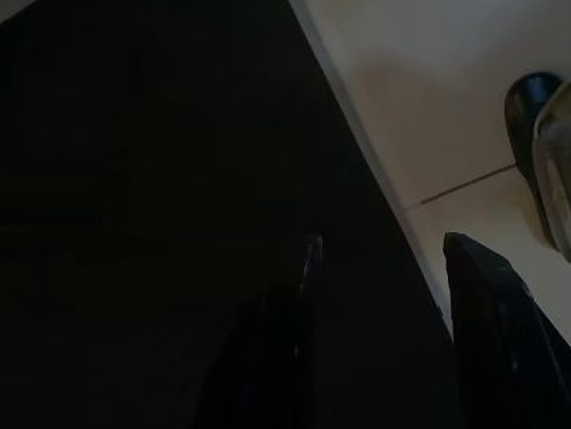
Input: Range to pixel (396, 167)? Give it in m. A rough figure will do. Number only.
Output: 0.59
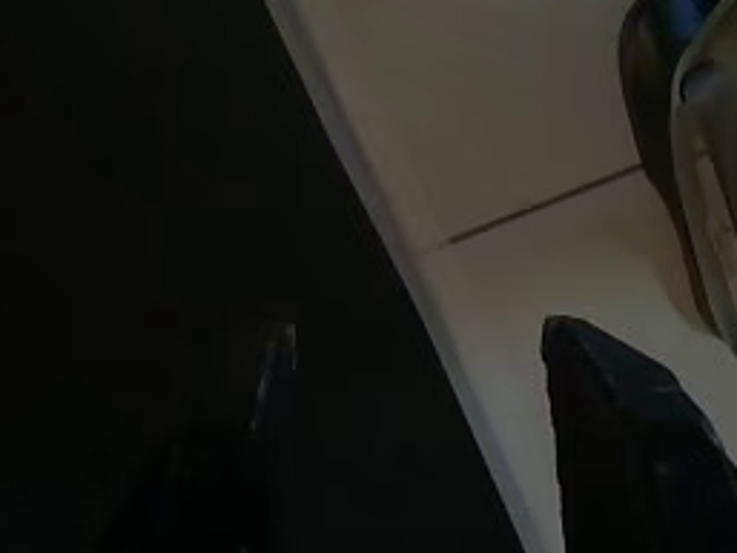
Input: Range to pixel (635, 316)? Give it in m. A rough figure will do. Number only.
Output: 0.61
